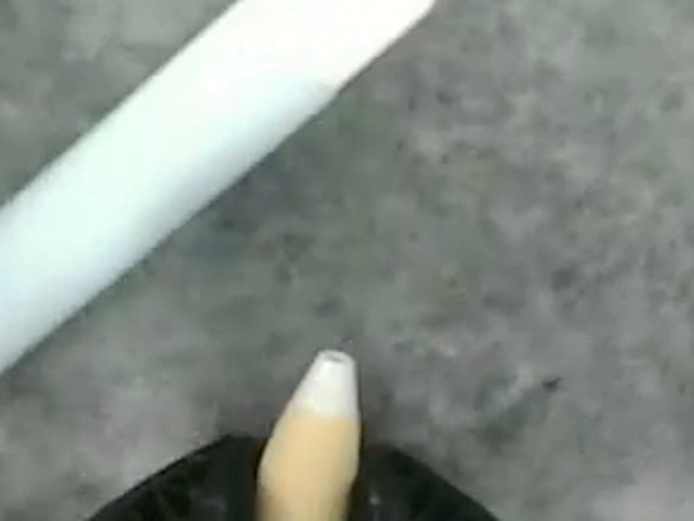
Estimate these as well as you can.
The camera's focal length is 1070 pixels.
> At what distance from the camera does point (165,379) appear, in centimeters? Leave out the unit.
11.7
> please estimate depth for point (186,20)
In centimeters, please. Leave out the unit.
10.7
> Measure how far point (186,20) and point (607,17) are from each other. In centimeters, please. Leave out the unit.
4.1
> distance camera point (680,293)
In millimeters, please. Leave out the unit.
111
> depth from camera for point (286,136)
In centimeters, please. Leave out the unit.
11.0
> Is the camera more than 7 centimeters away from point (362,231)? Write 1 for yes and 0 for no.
1
